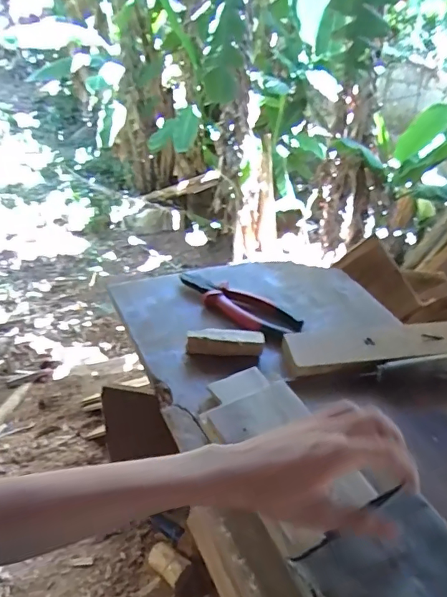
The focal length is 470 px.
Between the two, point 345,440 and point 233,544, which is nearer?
point 345,440

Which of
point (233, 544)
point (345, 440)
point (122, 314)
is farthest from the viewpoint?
point (122, 314)

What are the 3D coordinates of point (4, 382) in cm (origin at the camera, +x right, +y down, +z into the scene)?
(-111.3, 42.9, 244.5)

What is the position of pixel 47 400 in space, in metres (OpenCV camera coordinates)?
(-0.685, 0.399, 1.866)

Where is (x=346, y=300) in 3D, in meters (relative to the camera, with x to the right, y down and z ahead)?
(0.180, 0.004, 0.682)

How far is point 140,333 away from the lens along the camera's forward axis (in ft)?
1.96

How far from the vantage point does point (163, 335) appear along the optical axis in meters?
0.59

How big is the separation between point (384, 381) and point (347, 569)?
25.1cm

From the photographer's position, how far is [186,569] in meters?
1.03

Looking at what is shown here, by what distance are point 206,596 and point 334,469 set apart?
35.43 inches

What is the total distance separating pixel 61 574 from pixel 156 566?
22.2 centimetres

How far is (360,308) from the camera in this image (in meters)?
0.66

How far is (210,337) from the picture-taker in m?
0.56

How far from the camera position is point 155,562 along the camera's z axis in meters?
1.06

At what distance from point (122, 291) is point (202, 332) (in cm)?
17.0

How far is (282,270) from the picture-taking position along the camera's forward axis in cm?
73.4

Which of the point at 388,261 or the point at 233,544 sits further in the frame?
the point at 388,261

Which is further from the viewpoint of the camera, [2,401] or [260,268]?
[2,401]

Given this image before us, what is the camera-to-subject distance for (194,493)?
0.31 m

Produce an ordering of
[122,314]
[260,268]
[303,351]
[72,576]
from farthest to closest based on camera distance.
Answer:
[72,576] > [260,268] > [122,314] > [303,351]

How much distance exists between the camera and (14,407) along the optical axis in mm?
2101

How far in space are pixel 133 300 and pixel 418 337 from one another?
37.9 cm

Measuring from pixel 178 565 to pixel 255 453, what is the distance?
0.88 meters
